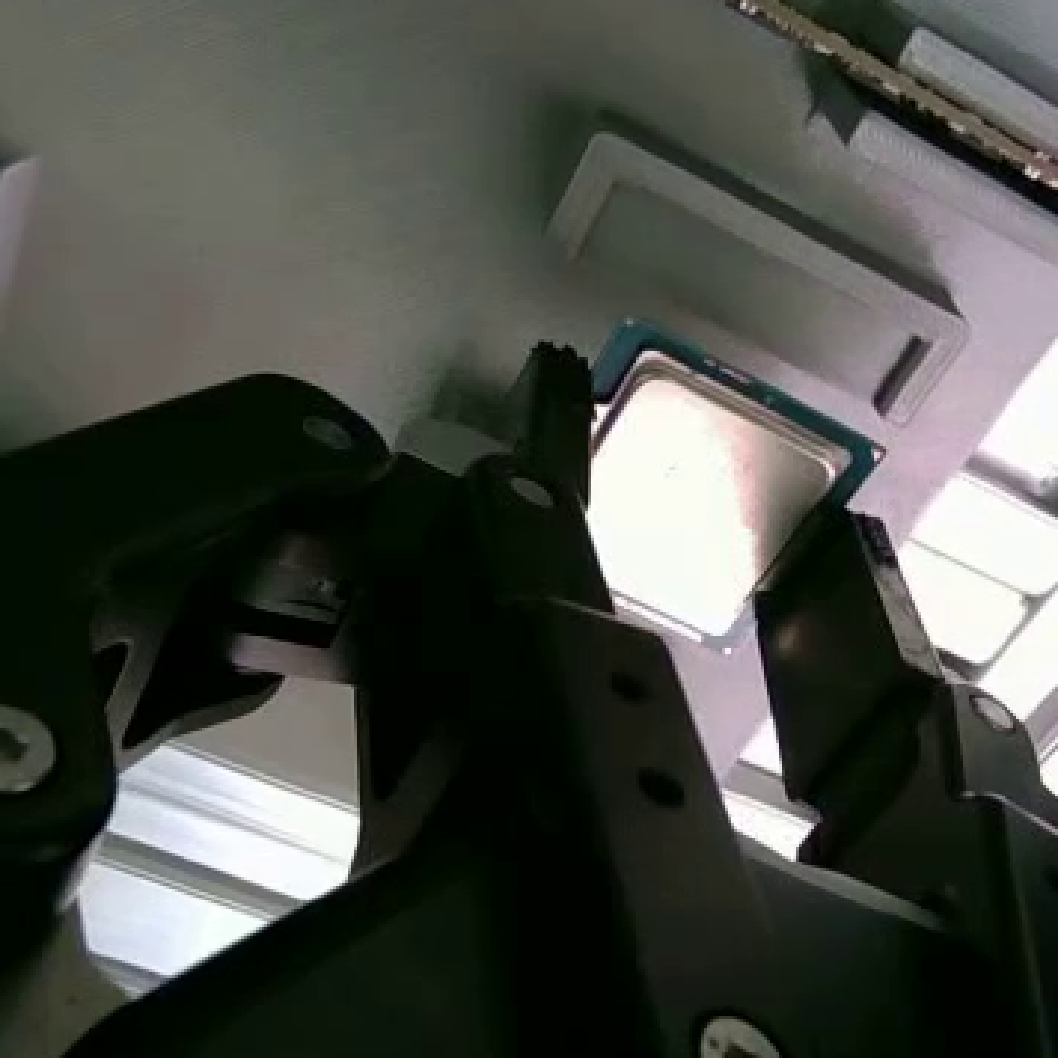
In the real world, the longest dimension of the grey holder block @ (667, 221) is about 5.8 centimetres.
The depth of the grey holder block @ (667, 221) is 15.5 centimetres.
The estimated width of the grey holder block @ (667, 221) is 1.8 centimetres.
